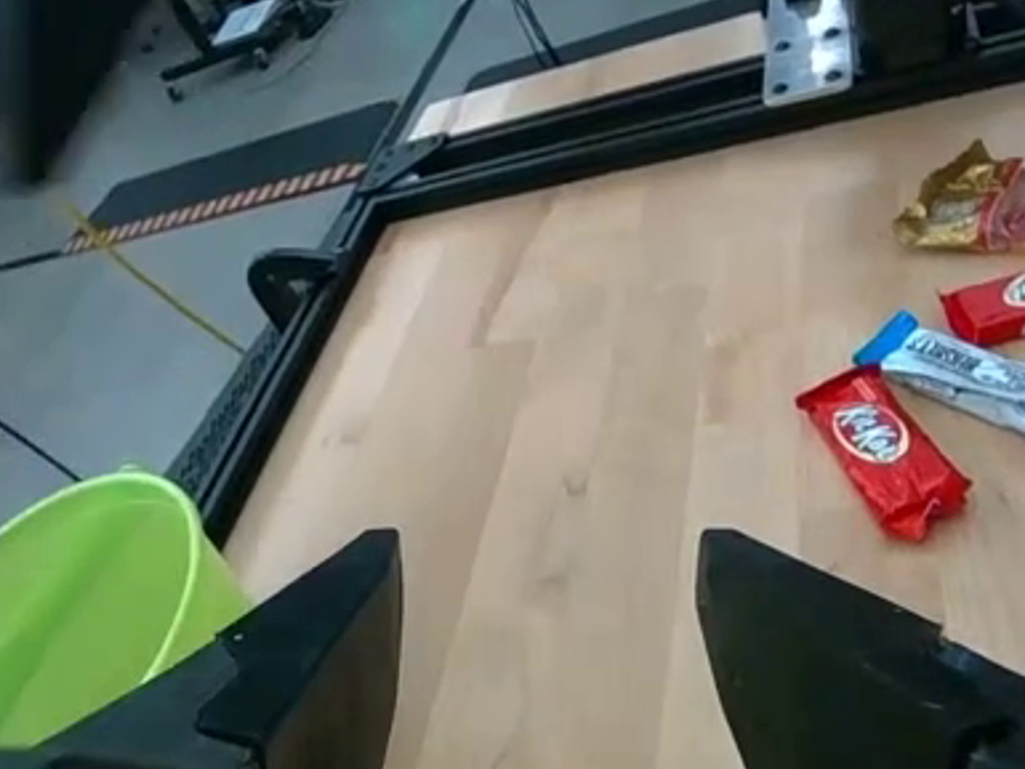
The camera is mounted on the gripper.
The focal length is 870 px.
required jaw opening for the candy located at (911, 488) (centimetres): 3.1
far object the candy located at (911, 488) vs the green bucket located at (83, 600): green bucket
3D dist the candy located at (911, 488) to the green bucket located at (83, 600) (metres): 0.339
